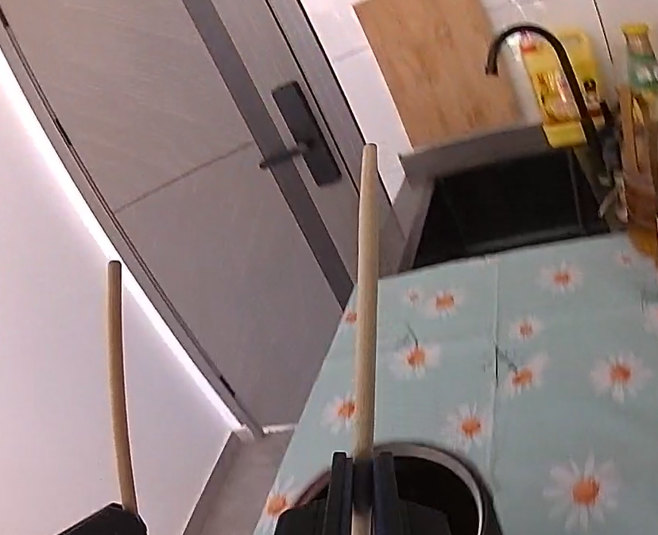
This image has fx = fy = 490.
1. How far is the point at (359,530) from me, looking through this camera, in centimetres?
Roughly 11.3 cm.
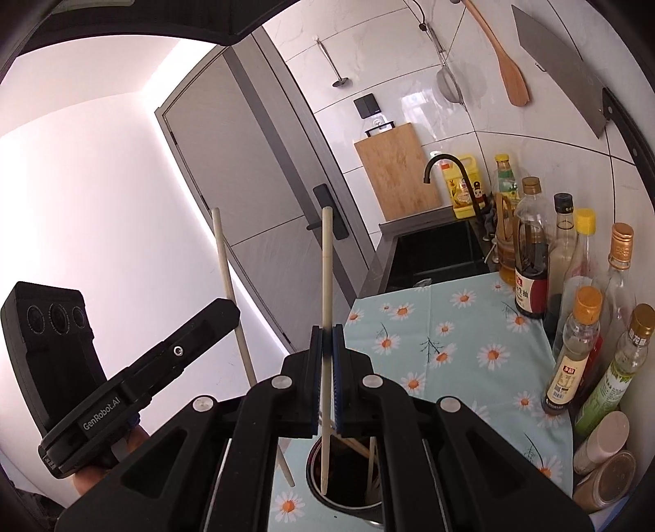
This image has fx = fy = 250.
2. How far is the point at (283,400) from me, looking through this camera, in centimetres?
Roughly 7.3 cm.
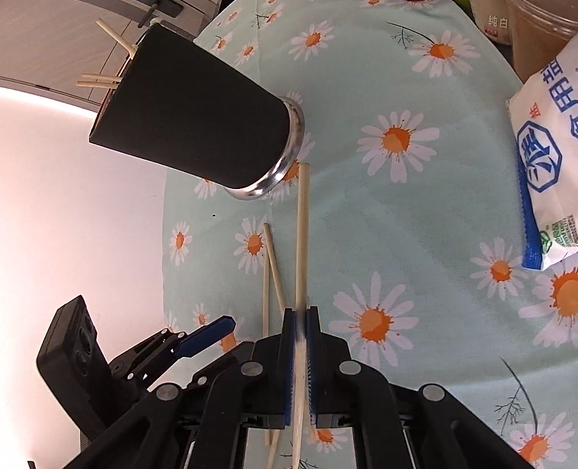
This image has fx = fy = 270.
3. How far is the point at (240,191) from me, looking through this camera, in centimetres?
Roughly 27.0 cm.
